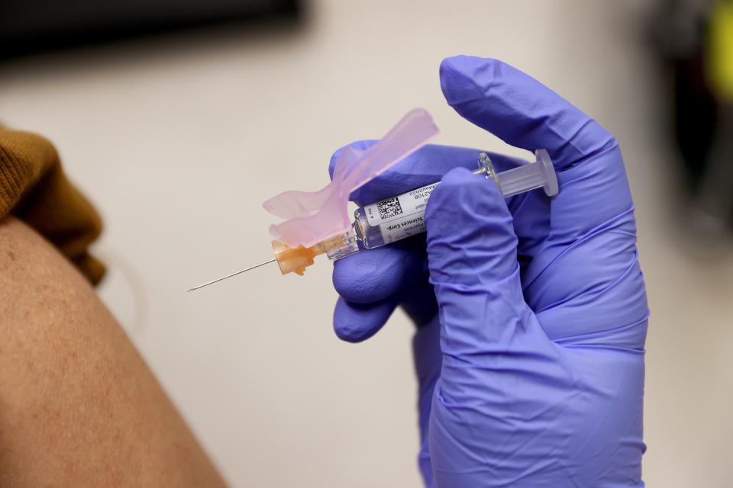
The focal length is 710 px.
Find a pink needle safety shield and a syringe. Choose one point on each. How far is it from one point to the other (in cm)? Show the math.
Pink needle safety shield: pixel (347, 178), depth ≈ 19.5 cm
Syringe: pixel (405, 216), depth ≈ 20.8 cm
Gap across the image ≈ 1.9 cm
Depth gap = 20.8 − 19.5 = 1.3 cm
Distance = √(gap across the image² + depth gap²) = √(1.9² + 1.3²) = 2.3 cm
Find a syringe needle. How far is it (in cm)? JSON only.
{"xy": [230, 275], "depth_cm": 19.9}
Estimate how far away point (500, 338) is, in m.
0.198
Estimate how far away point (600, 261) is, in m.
0.210
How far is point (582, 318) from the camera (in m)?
0.208
